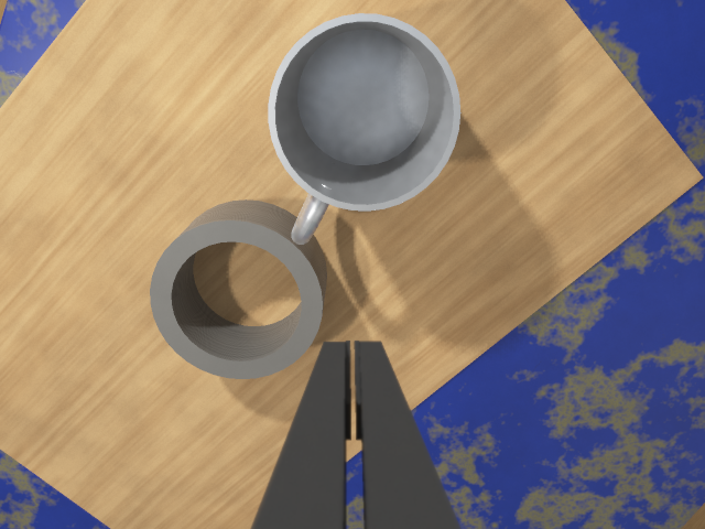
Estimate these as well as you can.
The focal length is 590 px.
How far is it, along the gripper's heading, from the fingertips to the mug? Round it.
9 in.

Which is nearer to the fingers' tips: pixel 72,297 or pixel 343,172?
Pixel 343,172.

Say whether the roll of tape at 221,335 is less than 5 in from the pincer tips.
No.

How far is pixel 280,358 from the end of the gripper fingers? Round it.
9 in.

